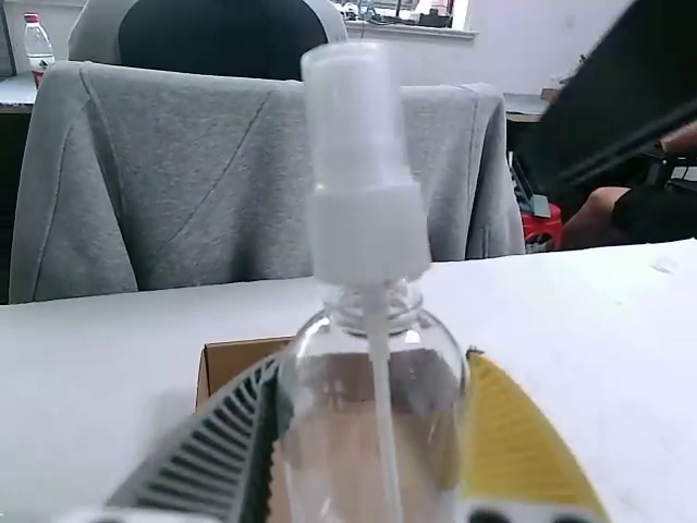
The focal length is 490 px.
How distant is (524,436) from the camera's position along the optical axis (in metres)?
0.089

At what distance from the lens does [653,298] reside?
484 millimetres

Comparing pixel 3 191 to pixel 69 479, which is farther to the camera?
pixel 3 191

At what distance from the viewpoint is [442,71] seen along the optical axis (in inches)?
102.42

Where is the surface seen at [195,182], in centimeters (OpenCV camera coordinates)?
(-16.0, -8.5, 51.0)

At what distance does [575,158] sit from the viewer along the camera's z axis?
0.136 m

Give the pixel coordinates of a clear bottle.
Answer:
(370, 437)

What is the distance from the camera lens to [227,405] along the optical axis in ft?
0.327

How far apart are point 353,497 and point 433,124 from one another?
47.9 cm

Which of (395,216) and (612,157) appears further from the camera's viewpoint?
(612,157)

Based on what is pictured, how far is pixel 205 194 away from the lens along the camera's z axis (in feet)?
1.697

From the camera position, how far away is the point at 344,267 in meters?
0.090

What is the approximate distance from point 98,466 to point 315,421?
0.259 metres

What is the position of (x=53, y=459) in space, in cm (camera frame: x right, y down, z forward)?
(-18.2, 12.0, 30.3)

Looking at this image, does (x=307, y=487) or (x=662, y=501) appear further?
(x=662, y=501)

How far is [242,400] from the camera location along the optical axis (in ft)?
0.332

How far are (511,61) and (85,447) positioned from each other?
2822 mm

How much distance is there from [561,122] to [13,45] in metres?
2.392
